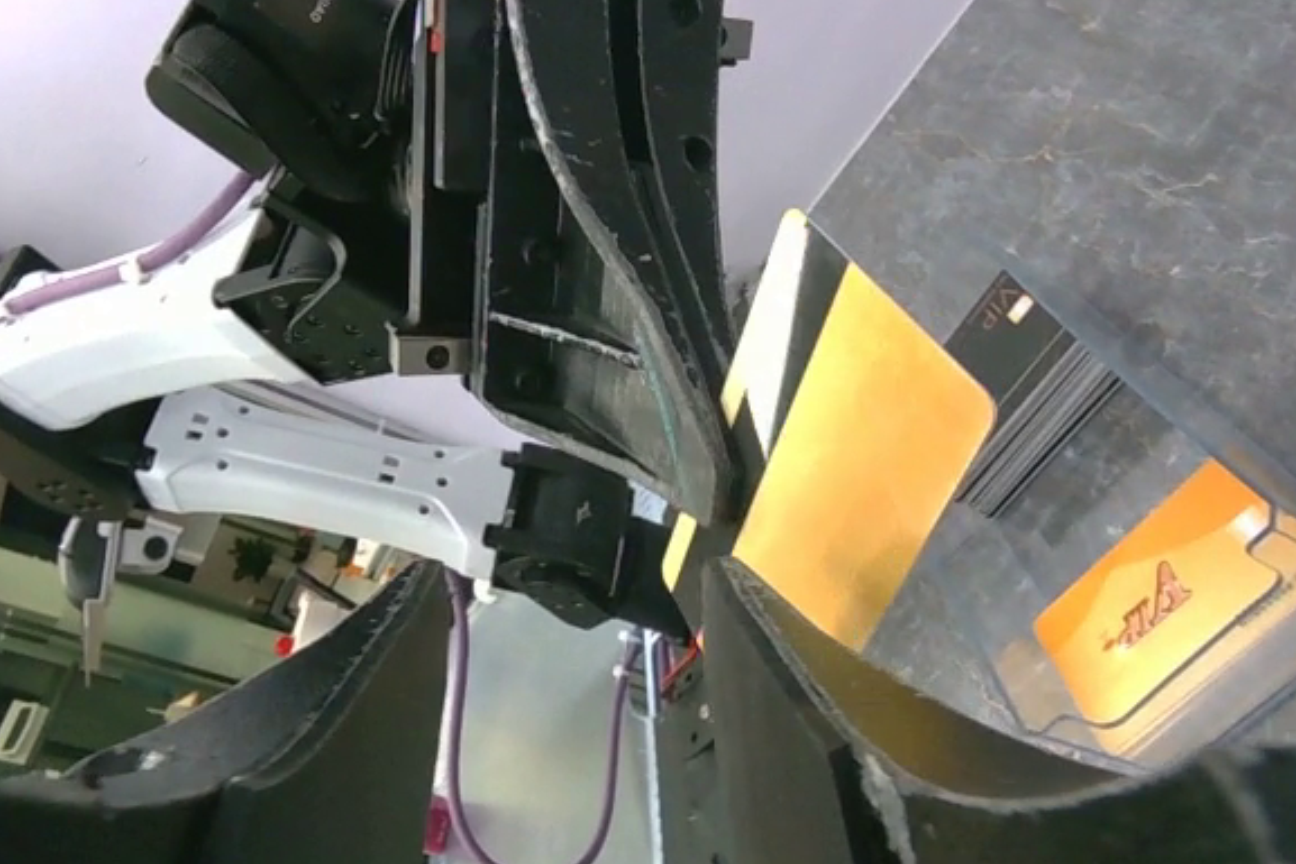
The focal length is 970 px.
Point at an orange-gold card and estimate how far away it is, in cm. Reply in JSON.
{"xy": [1180, 577], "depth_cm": 29.4}
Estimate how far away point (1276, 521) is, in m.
0.273
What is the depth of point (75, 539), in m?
0.778
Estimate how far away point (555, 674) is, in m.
0.789
